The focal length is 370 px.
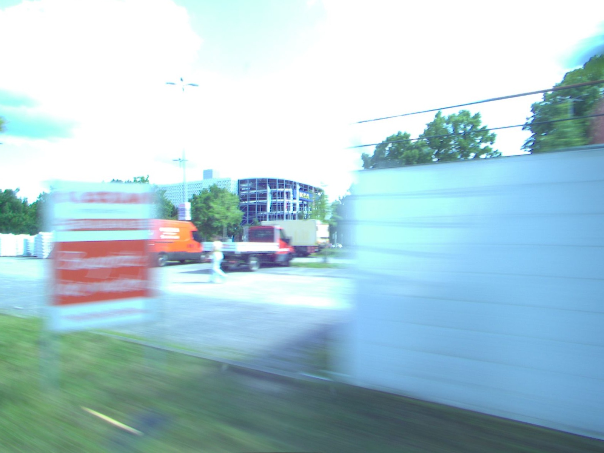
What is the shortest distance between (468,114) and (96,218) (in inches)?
120

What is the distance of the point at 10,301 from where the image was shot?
7.79 meters

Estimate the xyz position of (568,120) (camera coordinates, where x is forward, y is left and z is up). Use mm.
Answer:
(2565, -1748, 665)

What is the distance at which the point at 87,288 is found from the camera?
9.82ft

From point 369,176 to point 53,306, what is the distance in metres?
7.19

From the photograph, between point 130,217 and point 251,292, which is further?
point 251,292

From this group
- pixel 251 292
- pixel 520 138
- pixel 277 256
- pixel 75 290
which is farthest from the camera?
pixel 277 256

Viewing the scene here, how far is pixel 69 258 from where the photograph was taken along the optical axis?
115 inches

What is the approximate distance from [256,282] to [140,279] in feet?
33.7

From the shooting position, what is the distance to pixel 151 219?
3.30 metres

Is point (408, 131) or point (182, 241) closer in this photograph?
point (408, 131)

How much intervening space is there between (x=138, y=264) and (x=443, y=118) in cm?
279

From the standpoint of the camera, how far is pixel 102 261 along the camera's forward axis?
3.07 metres

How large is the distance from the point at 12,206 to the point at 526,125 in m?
50.7

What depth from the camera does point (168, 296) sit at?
9298mm

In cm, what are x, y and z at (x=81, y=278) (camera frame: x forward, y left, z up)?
(297, 184, -41)

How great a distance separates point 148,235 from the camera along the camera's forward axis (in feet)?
10.8

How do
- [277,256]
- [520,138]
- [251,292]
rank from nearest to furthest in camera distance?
[520,138], [251,292], [277,256]

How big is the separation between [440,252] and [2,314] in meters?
6.54

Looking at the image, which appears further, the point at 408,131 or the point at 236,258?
the point at 236,258

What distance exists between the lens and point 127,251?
319cm

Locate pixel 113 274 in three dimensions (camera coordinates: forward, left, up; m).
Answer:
(3.13, 1.64, -0.40)

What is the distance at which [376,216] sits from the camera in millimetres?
3122
